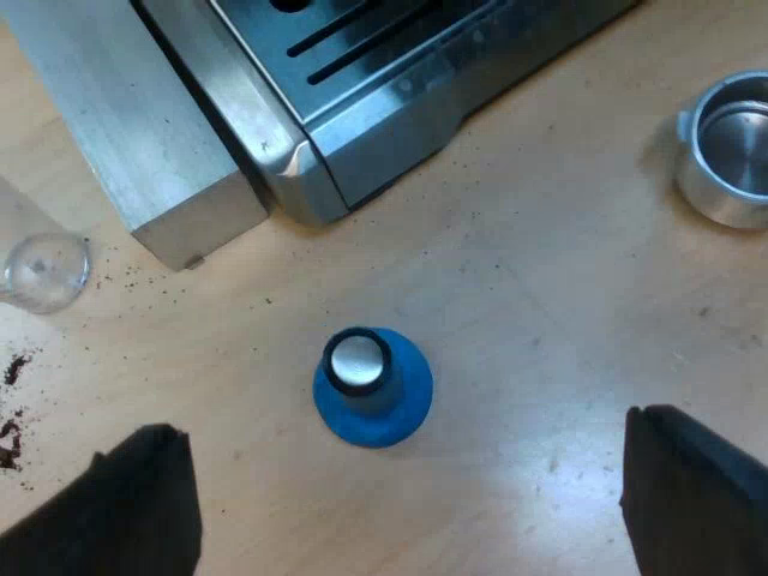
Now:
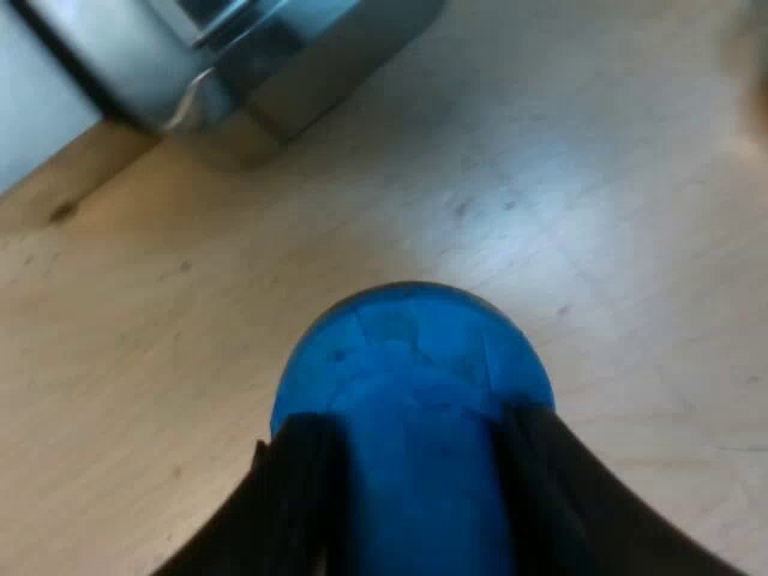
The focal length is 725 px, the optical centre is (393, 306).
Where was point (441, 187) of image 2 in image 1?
[447, 254]
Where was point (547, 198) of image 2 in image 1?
[522, 263]
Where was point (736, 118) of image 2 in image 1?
[654, 215]
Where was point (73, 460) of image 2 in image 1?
hidden
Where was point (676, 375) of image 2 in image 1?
[626, 394]
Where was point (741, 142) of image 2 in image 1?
[659, 231]
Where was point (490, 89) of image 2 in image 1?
[482, 194]
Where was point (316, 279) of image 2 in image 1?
[356, 311]
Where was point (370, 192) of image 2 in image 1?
[398, 255]
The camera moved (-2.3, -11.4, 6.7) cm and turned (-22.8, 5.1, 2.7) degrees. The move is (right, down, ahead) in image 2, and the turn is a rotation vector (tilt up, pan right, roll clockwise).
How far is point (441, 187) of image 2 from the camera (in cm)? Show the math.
Match in image 1: (447, 254)
Lens distortion: small
With the camera's turn undone = (447, 254) rotated by (22.8, -5.1, -2.7) degrees = (374, -63)
Disparity in y = -63 - 187 = -250 px
Pixels from centre = -63 - 306 = -369 px
Depth = (focal length · move down - pixels from centre · move ahead) / disparity = (725 · (-11.4) - (-369) · 6.7) / (-250) = (-8265 - (-2472.3)) / (-250) = -5792.7 / (-250) = 23.2 cm
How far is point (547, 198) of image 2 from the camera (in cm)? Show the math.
Match in image 1: (522, 263)
Lens distortion: small
With the camera's turn undone = (522, 263) rotated by (22.8, -5.1, -2.7) degrees = (456, -54)
Disparity in y = -54 - 198 = -252 px
Pixels from centre = -54 - 306 = -360 px
Depth = (focal length · move down - pixels from centre · move ahead) / disparity = (725 · (-11.4) - (-360) · 6.7) / (-252) = (-8265 - (-2412)) / (-252) = -5853 / (-252) = 23.2 cm
